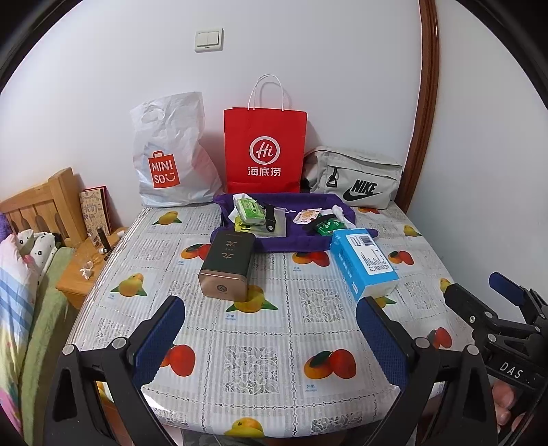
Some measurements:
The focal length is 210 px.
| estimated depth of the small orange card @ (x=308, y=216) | 54 centimetres. |
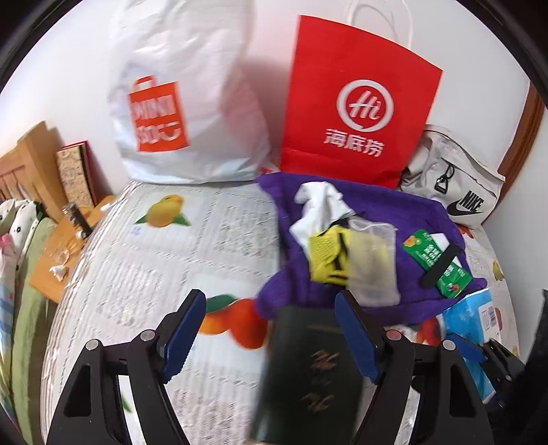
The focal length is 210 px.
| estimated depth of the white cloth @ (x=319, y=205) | 24 centimetres. |
